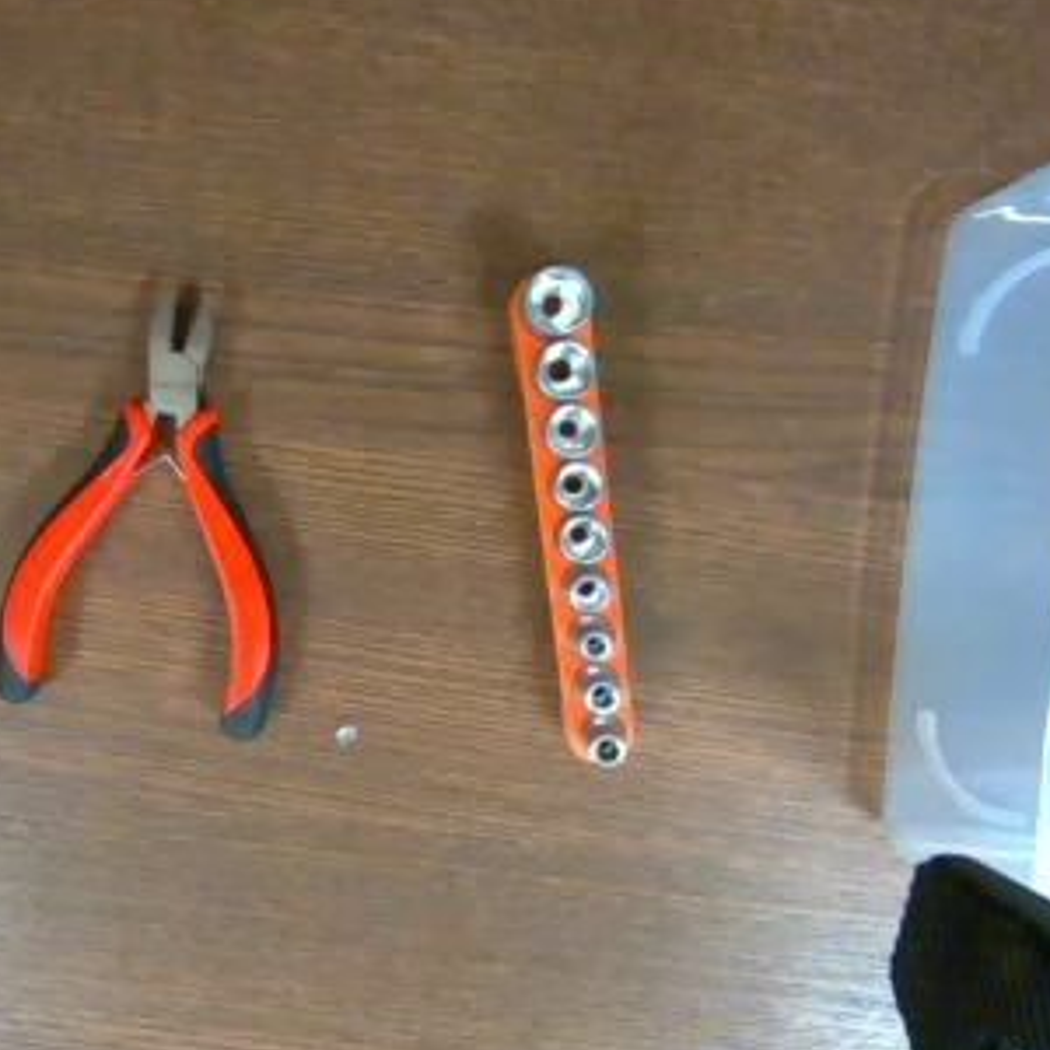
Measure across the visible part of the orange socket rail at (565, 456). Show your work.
Real size ≈ 11.8 cm
Edge pixels: (547, 271), (596, 762)
Size in the image = √((596 − 547)² + (762 − 271)²) = 493 px
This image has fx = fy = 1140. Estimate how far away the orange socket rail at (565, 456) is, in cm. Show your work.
Distance = focal length × real size / size in the image = 1140 × 11.8 / 493 = 27.3 cm
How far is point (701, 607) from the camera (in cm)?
28.9
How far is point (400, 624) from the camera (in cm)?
29.1
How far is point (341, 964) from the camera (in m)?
0.299
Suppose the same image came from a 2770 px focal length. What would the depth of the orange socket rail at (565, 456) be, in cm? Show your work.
Distance = focal length × real size / size in the image = 2770 × 11.8 / 493 = 66.3 cm
